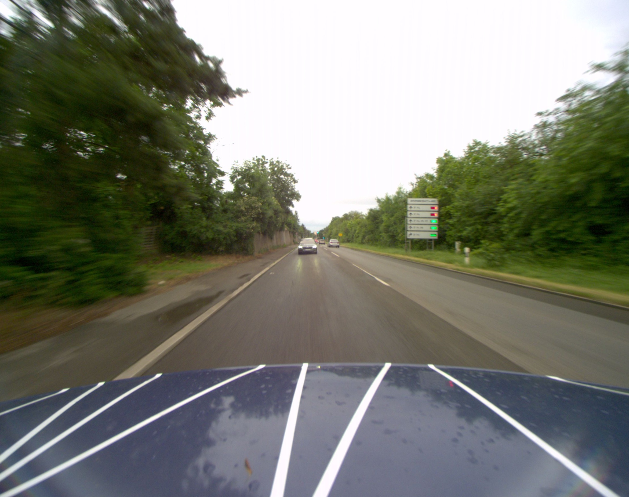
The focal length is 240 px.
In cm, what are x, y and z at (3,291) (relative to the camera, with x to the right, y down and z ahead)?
(-489, 67, 369)

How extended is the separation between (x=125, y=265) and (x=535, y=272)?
14.6m

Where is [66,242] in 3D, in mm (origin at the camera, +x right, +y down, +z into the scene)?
(-4238, -96, 4024)

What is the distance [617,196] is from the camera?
9375mm

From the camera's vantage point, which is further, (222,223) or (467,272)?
(222,223)

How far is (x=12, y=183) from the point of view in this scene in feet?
12.5

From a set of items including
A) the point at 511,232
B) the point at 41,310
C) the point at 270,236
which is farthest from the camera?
the point at 270,236

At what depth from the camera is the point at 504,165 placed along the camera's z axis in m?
18.1

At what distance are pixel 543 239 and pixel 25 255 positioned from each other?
676 inches

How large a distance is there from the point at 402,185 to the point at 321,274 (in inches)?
1070

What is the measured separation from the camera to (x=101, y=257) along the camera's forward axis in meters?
5.45

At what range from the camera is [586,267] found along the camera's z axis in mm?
9770

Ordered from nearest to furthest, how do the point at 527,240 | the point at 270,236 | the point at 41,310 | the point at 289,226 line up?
the point at 41,310
the point at 527,240
the point at 270,236
the point at 289,226

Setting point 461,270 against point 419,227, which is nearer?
point 461,270

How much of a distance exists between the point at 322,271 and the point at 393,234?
21.0 meters

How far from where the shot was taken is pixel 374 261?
16.3m

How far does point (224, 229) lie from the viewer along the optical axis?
1494 cm

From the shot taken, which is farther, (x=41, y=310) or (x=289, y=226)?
(x=289, y=226)

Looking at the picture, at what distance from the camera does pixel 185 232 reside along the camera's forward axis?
46.5ft

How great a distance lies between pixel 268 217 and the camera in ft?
60.8

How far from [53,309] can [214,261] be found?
933 centimetres

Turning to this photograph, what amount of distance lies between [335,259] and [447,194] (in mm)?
12835

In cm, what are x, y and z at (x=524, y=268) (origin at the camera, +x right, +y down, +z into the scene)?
(985, 92, 1186)
